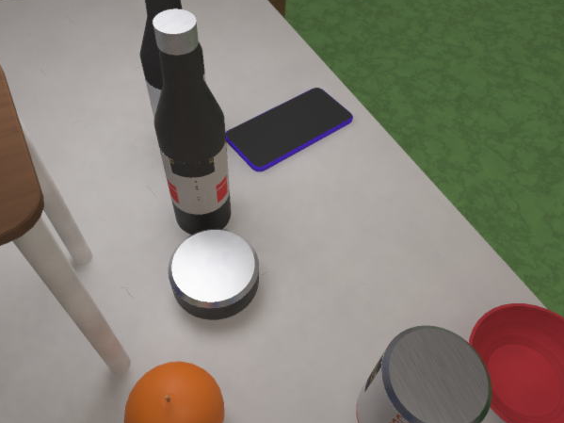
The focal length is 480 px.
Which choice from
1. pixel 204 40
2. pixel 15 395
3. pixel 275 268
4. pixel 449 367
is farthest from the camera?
pixel 204 40

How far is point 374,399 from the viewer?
0.35 meters

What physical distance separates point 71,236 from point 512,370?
1.374ft

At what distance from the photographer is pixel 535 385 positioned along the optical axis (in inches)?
16.82

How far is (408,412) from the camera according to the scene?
30.8 cm

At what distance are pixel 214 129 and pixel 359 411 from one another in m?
0.26

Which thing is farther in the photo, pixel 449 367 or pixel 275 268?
pixel 275 268

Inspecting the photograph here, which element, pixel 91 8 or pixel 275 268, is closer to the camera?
pixel 275 268

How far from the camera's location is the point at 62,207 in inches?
16.27

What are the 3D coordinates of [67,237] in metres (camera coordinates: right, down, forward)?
(-0.197, 0.024, 0.441)

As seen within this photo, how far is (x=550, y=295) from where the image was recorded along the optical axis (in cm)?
130.6

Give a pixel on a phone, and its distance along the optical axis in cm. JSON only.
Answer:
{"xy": [287, 129], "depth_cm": 59.5}

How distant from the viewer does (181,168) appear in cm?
42.1

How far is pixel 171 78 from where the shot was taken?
0.36 m

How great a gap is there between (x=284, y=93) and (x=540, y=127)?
1388 millimetres

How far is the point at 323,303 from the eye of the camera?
46.9 centimetres

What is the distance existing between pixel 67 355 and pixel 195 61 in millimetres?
280

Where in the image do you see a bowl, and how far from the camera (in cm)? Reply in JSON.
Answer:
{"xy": [532, 369], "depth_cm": 43.6}

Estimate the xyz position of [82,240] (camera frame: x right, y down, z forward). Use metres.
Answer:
(-0.191, 0.028, 0.459)

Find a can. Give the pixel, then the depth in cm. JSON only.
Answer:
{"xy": [425, 388], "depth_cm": 31.7}
